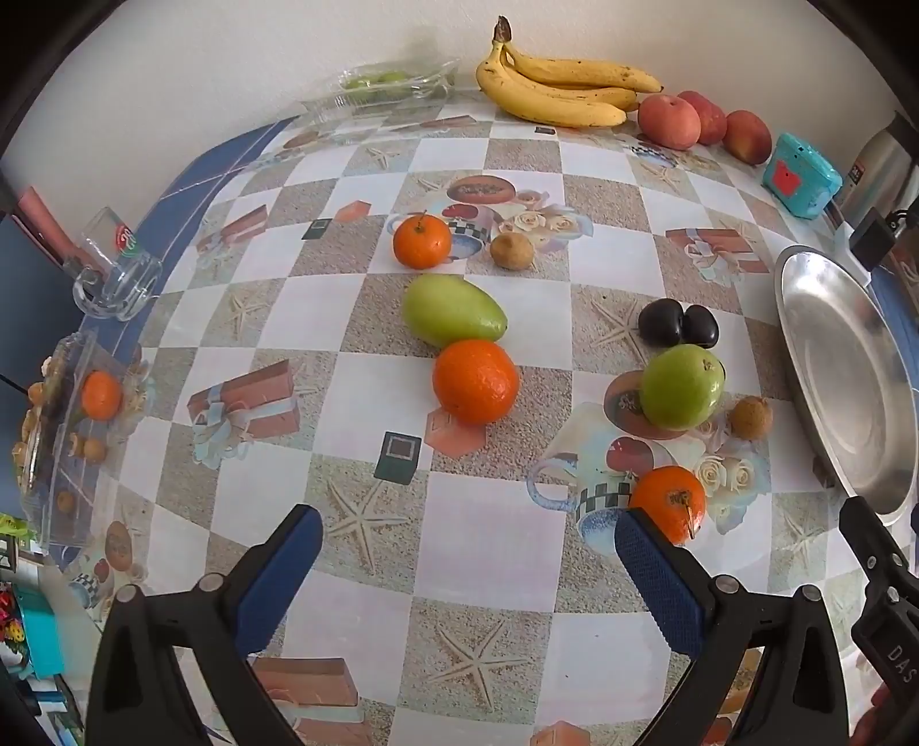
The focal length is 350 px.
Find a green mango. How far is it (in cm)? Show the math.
Pixel: (445, 309)
Endpoints: (402, 310), (502, 310)
Span in the image = 502 - 402 = 100 px
True span ≈ 5.0 cm
Depth = focal length × true span / span in the image = 350 × 5.0 / 100 = 17.5 cm
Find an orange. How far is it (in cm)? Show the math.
Pixel: (477, 381)
Endpoints: (432, 381), (518, 381)
Span in the image = 518 - 432 = 86 px
True span ≈ 3.8 cm
Depth = focal length × true span / span in the image = 350 × 3.8 / 86 = 15.5 cm
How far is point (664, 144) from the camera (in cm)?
26.1
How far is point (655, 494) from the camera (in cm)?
13.0
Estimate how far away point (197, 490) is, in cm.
17.3
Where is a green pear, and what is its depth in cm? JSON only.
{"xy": [681, 381], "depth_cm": 13.0}
